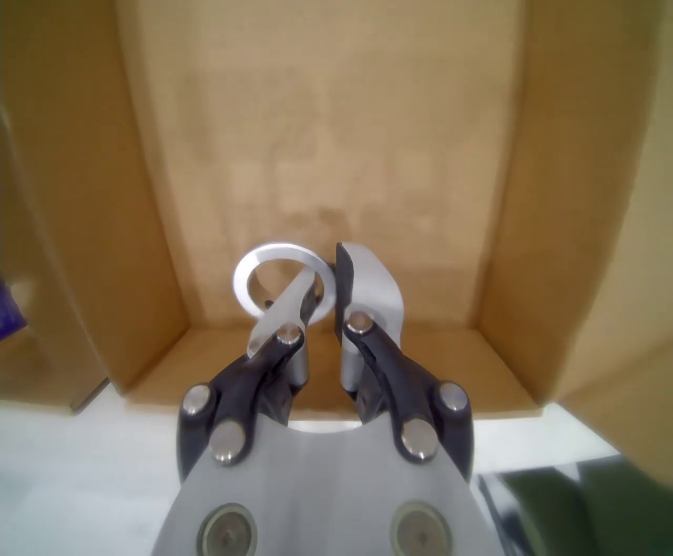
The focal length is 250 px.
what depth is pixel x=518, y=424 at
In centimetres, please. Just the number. 21.3
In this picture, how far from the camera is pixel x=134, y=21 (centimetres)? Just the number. 11.3
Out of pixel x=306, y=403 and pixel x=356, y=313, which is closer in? pixel x=356, y=313
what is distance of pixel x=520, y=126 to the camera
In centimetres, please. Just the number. 11.8
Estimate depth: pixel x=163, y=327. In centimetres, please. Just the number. 15.4
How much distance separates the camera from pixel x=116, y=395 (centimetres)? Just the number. 14.1
